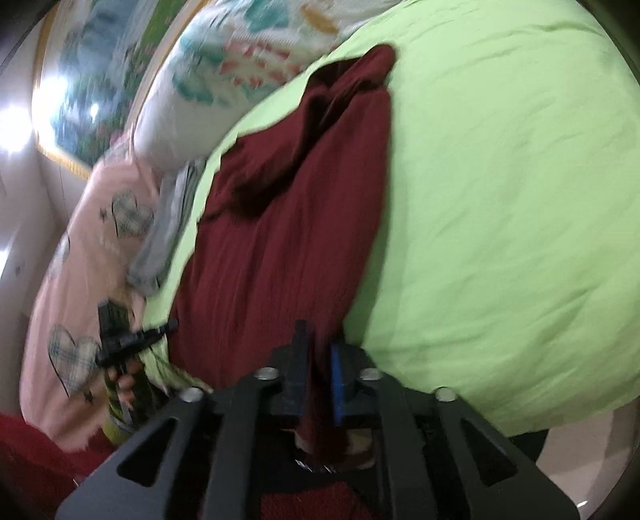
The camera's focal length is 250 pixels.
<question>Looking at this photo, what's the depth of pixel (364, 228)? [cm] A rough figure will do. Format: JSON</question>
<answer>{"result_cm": 13}</answer>
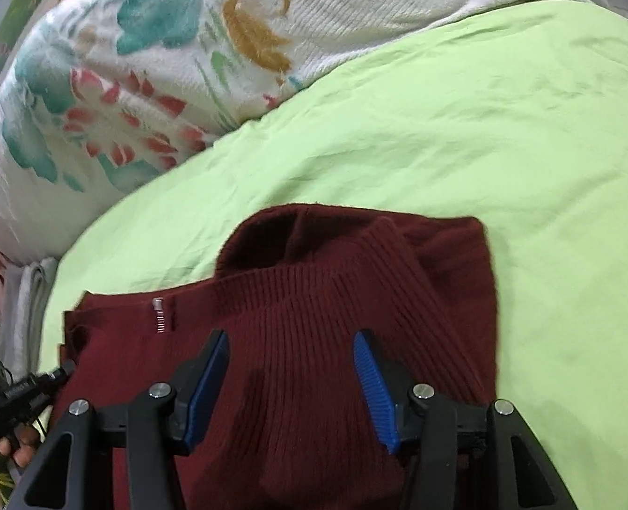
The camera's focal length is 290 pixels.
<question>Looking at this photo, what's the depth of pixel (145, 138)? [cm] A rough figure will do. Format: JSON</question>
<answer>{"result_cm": 33}</answer>
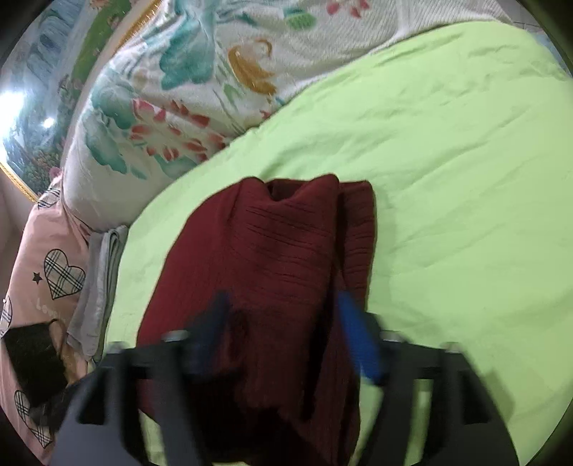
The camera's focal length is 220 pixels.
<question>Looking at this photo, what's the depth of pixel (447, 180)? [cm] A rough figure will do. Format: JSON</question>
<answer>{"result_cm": 13}</answer>
